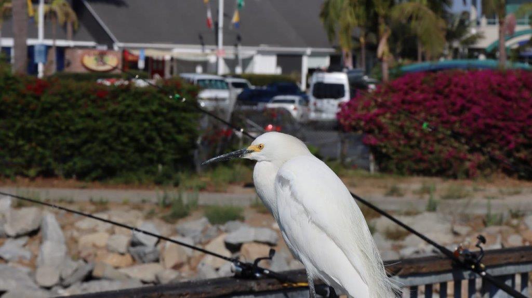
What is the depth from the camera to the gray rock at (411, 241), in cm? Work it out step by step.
Edges: (400, 242), (425, 241)
Physical span across the line of sight ≈ 39.0 cm
Apparent span = √((425 - 400)² + (242 - 241)²) = 25 px
Focal length ≈ 750 px
Distance from the camera = focal length · physical span / apparent span = 750 · 39.0 / 25 = 1170.0 cm
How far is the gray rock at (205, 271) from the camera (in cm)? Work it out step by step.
Edges: (196, 273), (217, 273)
Physical span across the line of sight ≈ 29.8 cm
Apparent span = 217 - 196 = 21 px
Distance from the camera = focal length · physical span / apparent span = 750 · 29.8 / 21 = 1064.3 cm
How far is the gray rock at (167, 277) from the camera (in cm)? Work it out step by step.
Edges: (156, 278), (179, 273)
Physical span across the line of sight ≈ 33.8 cm
Apparent span = √((179 - 156)² + (278 - 273)²) = 24 px
Distance from the camera = focal length · physical span / apparent span = 750 · 33.8 / 24 = 1056.2 cm
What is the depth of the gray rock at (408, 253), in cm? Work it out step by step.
Edges: (399, 253), (419, 250)
Physical span across the line of sight ≈ 30.8 cm
Apparent span = √((419 - 399)² + (253 - 250)²) = 20 px
Distance from the camera = focal length · physical span / apparent span = 750 · 30.8 / 20 = 1155.0 cm
